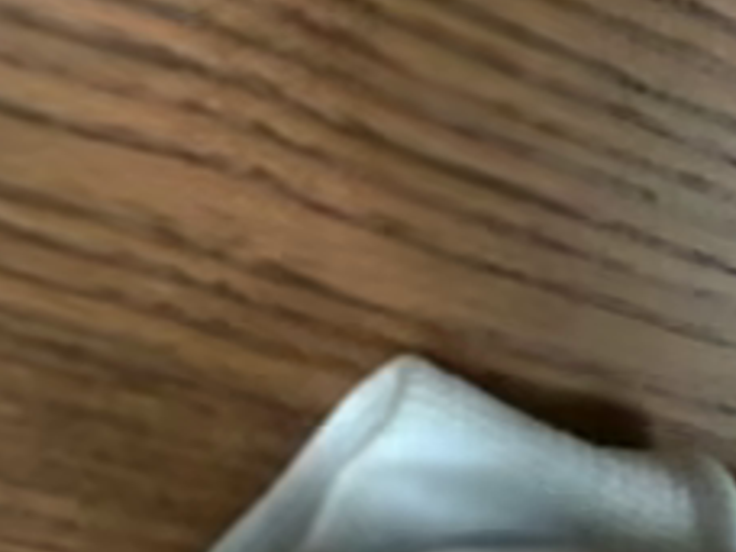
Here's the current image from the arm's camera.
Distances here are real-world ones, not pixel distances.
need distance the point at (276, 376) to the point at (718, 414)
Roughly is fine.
Approximately 4 cm.
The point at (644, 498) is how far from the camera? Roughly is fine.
Approximately 9 cm.
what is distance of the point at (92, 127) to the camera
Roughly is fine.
Approximately 8 cm.
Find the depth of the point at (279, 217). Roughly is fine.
Approximately 8 cm.
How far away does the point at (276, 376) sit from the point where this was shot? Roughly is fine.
Approximately 8 cm.
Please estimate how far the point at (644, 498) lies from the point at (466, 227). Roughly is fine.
Approximately 3 cm.
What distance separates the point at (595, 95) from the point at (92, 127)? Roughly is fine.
Approximately 4 cm.
